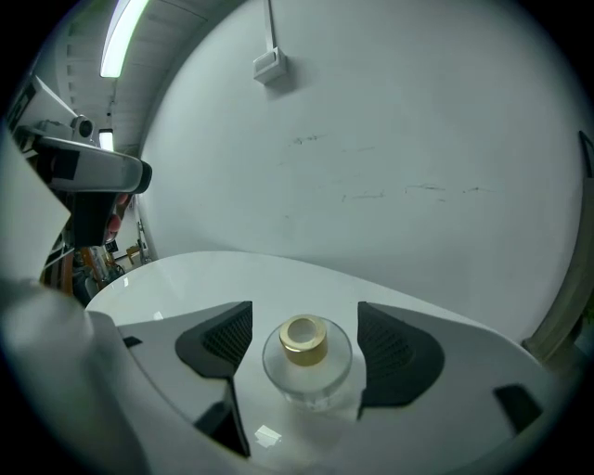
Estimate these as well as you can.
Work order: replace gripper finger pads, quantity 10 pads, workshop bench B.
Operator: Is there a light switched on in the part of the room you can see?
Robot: Yes, a light on the ceiling is switched on.
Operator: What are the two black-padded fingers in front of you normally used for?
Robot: They are used for gripping and holding objects.
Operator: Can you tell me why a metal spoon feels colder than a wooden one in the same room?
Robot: Metal conducts heat away from the hand faster than wood does.
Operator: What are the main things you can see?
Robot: Gripper fingers, a clear object with a gold-coloured ring, a white table, a wall and ceiling lights.
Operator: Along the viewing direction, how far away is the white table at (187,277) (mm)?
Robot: 445
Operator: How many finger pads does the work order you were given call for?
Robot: The work order calls for 10 pads.
